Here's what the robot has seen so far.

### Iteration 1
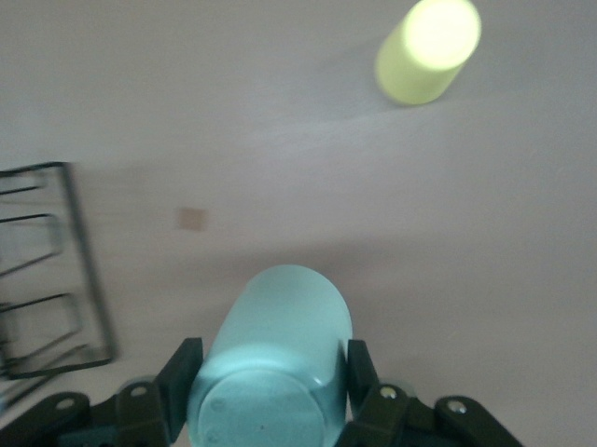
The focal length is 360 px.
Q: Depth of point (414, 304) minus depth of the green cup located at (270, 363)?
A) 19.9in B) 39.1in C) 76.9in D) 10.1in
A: D)

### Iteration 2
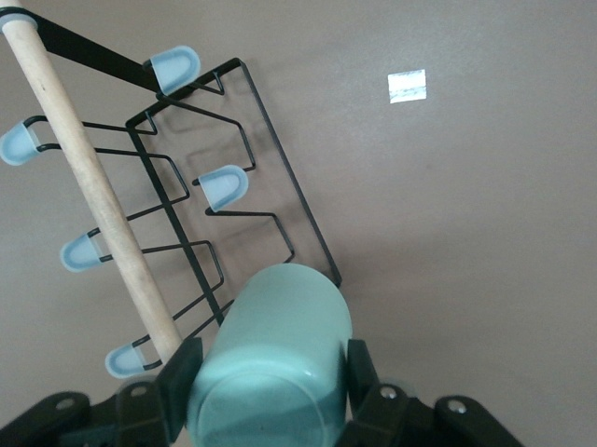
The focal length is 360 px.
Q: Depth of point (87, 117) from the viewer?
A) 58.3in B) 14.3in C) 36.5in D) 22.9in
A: B)
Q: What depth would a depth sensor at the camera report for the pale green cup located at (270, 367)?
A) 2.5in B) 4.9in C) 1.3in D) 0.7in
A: B)
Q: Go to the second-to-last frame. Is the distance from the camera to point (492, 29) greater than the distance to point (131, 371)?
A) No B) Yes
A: A)
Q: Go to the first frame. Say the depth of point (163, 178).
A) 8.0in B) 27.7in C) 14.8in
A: C)
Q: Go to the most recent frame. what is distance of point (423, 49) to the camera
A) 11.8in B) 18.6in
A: A)
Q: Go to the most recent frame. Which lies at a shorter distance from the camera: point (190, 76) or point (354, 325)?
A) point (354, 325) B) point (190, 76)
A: B)
